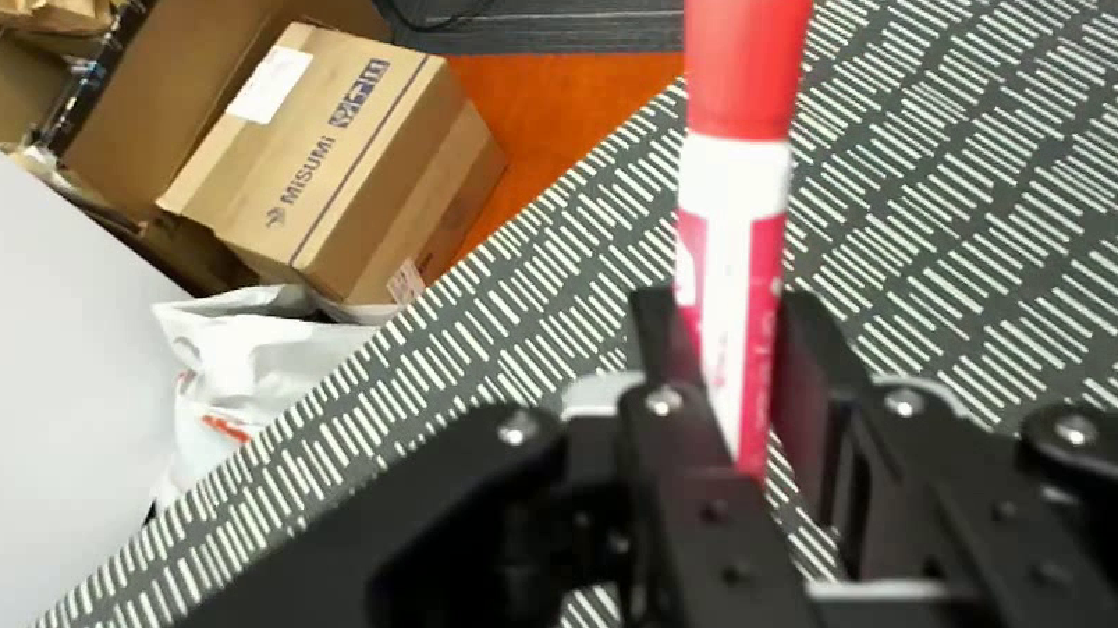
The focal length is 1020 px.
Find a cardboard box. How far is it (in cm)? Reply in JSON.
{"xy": [339, 160], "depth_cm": 108.2}
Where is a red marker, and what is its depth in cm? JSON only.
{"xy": [746, 3], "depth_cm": 14.5}
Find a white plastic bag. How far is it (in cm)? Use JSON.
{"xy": [258, 355], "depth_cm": 92.6}
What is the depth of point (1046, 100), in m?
0.436
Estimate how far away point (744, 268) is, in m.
0.159
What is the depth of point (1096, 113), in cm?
42.5
